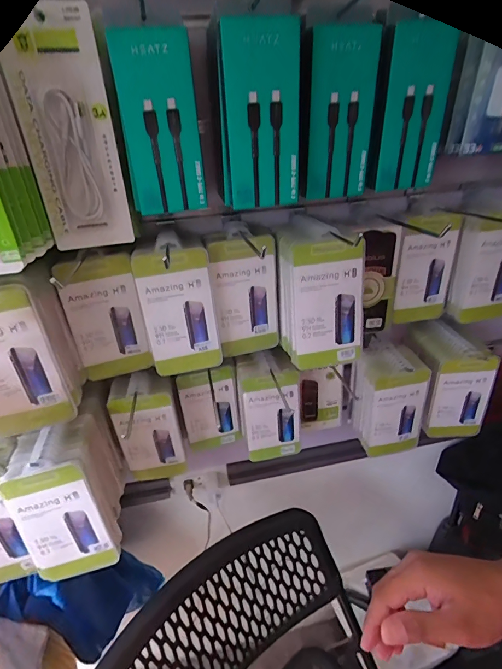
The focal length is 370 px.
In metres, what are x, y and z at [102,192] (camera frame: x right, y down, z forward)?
(-0.154, -0.148, 0.385)

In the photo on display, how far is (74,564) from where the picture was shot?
1.557 ft

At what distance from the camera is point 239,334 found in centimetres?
52.0

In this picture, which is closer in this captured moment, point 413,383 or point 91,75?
point 91,75

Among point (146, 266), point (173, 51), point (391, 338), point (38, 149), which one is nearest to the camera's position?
point (173, 51)

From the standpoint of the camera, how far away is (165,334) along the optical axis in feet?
1.565

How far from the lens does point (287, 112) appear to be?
13.40 inches

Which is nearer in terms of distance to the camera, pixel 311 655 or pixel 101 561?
pixel 101 561

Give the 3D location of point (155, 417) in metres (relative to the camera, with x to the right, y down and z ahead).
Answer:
(-0.140, 0.123, 0.546)

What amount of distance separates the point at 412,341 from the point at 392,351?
0.055 meters

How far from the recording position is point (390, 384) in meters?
0.556

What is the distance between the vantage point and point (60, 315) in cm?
44.6

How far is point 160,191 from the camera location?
14.92 inches

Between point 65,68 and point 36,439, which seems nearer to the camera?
point 65,68

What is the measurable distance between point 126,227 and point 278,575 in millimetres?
648

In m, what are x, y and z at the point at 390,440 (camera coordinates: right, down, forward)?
(0.230, 0.175, 0.613)

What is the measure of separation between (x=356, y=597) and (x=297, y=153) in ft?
3.670

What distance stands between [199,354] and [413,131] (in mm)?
359

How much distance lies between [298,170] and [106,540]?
49.5cm

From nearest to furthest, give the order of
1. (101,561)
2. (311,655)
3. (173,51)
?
(173,51) → (101,561) → (311,655)

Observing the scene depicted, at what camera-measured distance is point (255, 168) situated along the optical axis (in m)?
0.366

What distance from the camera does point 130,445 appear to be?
0.560 metres

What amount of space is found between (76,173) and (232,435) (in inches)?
18.36
